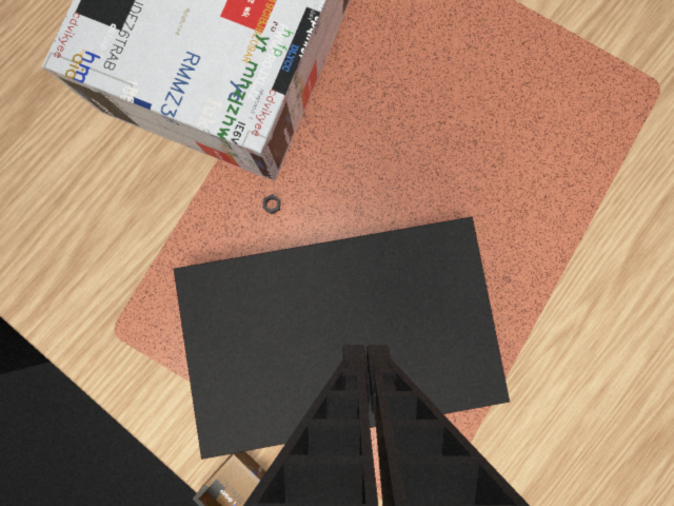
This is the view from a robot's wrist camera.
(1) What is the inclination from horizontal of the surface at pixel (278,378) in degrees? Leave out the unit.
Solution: 0
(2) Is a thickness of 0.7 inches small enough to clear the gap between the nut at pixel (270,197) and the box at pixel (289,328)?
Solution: yes
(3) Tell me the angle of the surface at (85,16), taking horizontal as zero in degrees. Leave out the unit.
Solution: 0
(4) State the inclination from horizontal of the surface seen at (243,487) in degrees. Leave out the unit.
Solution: 0
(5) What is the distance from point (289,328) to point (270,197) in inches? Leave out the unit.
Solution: 4.0
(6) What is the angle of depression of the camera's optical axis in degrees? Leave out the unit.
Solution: 85
